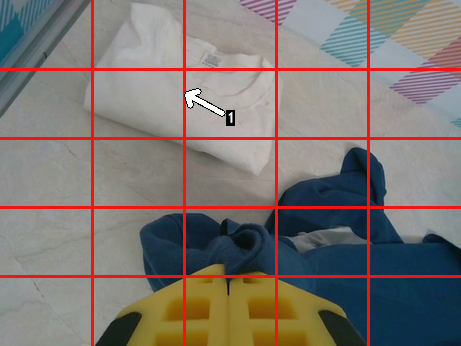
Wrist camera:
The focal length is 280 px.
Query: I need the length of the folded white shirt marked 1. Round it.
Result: 0.24 meters.
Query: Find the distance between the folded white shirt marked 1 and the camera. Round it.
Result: 0.36 meters.
